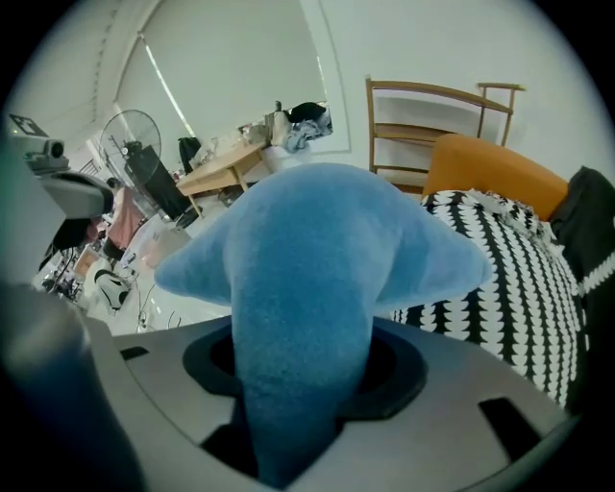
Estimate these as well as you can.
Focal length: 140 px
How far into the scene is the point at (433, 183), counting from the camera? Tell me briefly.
From the lens, the point at (433, 183) is about 29.5 centimetres away.

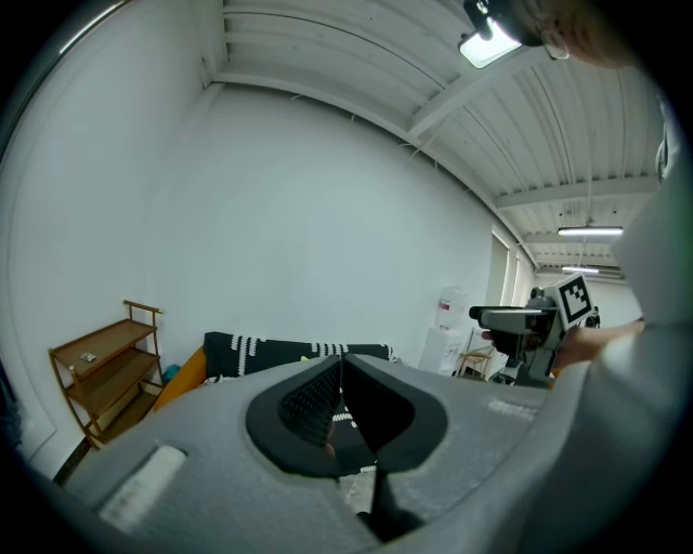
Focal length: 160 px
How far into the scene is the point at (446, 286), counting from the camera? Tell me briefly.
From the lens, the point at (446, 286) is about 182.8 centimetres away.

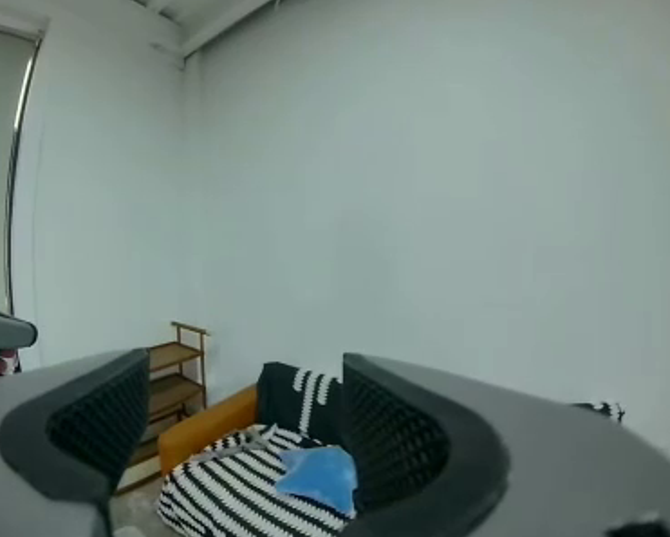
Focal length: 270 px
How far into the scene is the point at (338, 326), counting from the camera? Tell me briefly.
From the lens, the point at (338, 326) is about 127.4 centimetres away.

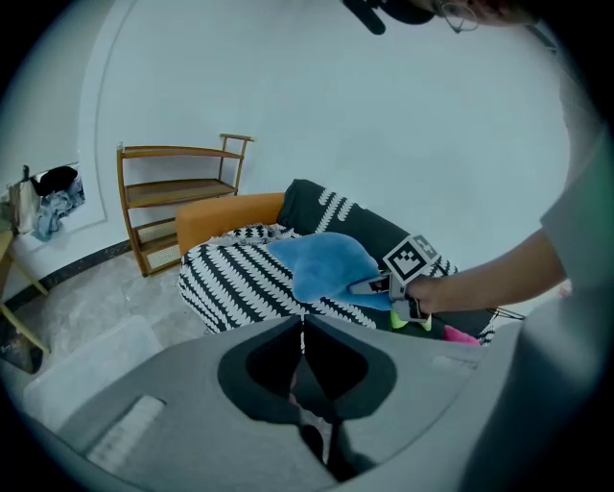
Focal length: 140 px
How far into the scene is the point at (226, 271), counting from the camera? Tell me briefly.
From the lens, the point at (226, 271) is about 43.3 centimetres away.

